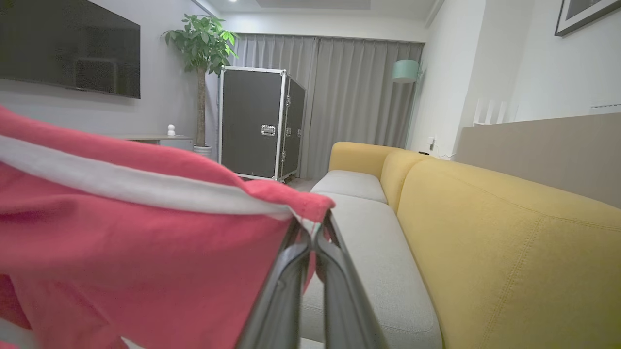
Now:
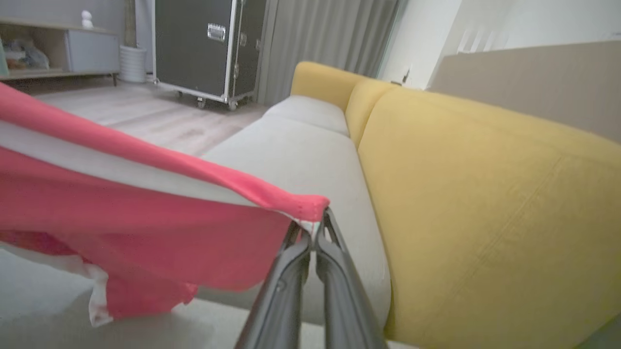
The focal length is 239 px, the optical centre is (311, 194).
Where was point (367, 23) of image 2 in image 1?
[390, 103]
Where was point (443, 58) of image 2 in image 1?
[462, 129]
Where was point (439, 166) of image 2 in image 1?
[462, 228]
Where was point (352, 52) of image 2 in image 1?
[380, 127]
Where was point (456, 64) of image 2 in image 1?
[474, 134]
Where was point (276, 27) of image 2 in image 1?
[313, 117]
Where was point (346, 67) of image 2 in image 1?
[376, 140]
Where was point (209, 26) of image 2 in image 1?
[263, 126]
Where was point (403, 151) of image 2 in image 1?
[435, 216]
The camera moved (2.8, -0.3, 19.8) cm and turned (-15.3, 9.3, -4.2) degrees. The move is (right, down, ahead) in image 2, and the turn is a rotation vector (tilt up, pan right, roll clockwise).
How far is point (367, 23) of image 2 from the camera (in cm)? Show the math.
Match in image 1: (390, 103)
Lens distortion: small
Corrected for the turn = (390, 103) rotated by (15.3, -9.3, 4.2) degrees = (366, 32)
Disparity in y = 32 - 23 = 9 px, too small to triangulate
Depth by eye ~ 277.7 cm
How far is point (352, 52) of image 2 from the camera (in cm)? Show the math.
Match in image 1: (380, 127)
Lens distortion: small
Corrected for the turn = (380, 127) rotated by (15.3, -9.3, 4.2) degrees = (352, 59)
Disparity in y = 59 - 52 = 7 px, too small to triangulate
Depth by eye ~ 292.6 cm
